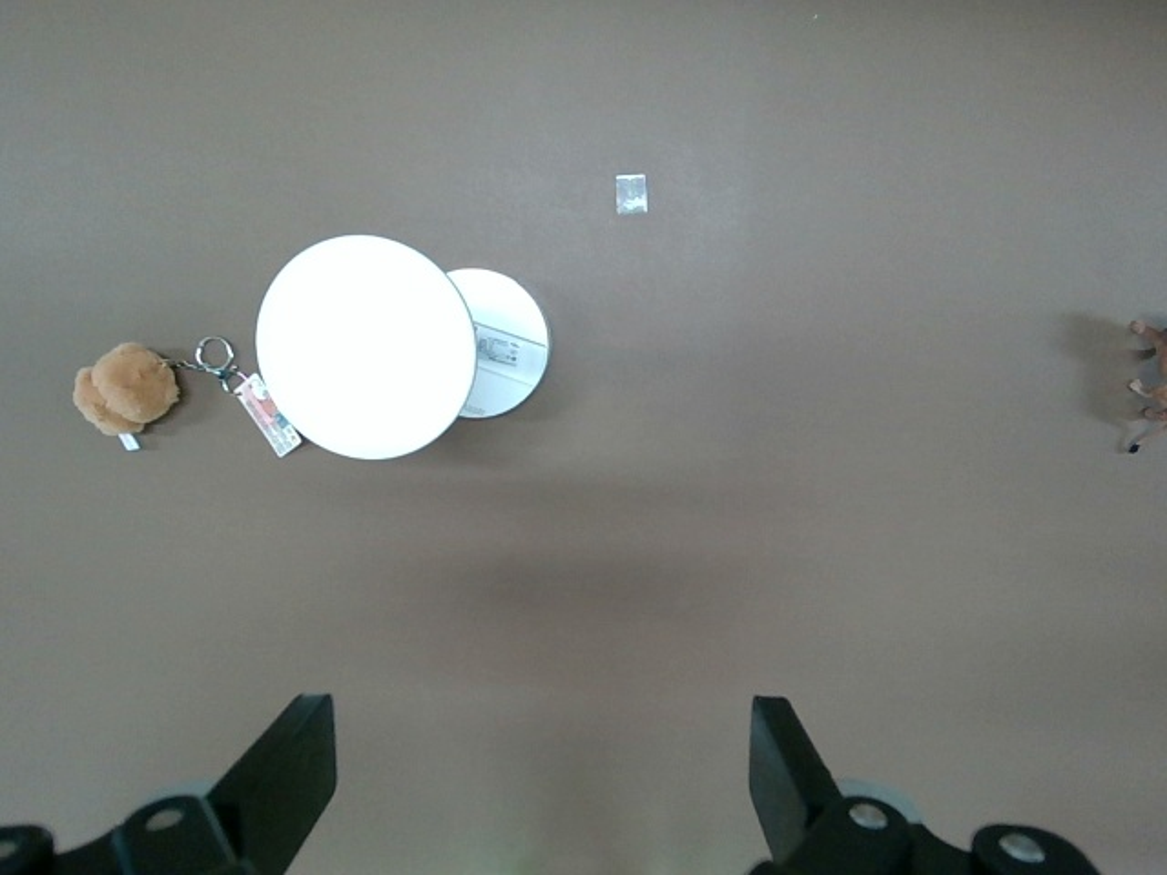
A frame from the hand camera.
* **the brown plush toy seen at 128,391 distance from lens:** 551 mm
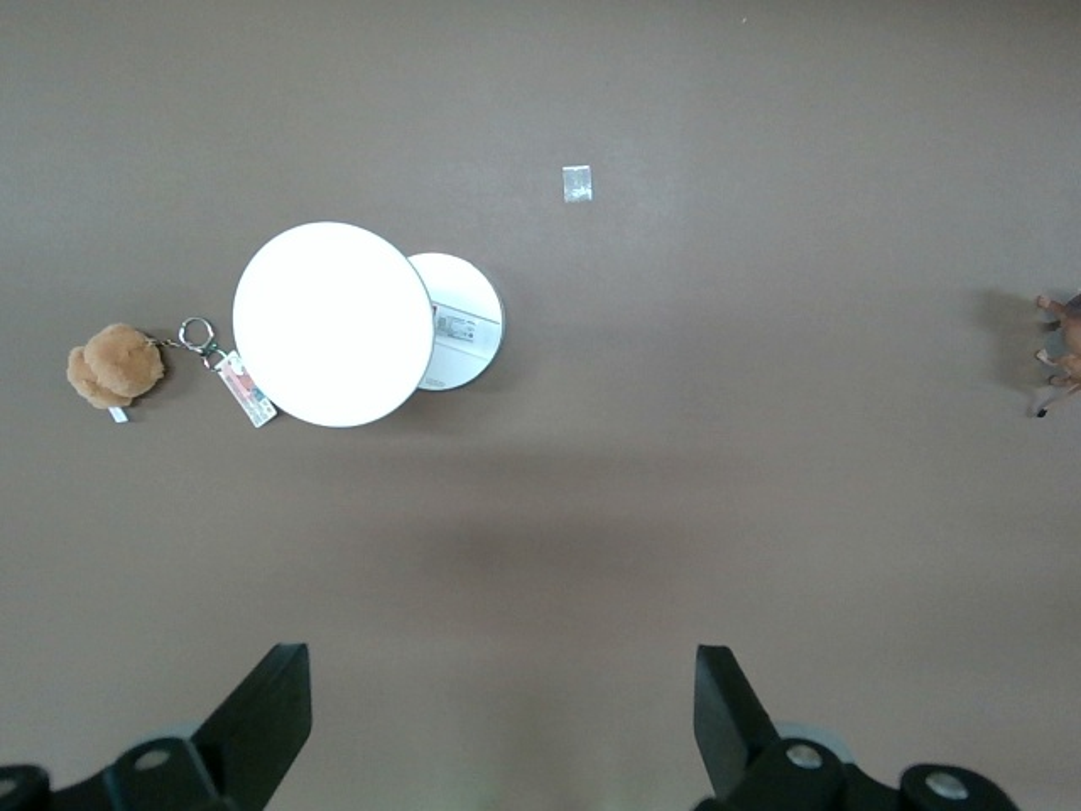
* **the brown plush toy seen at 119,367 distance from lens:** 557 mm
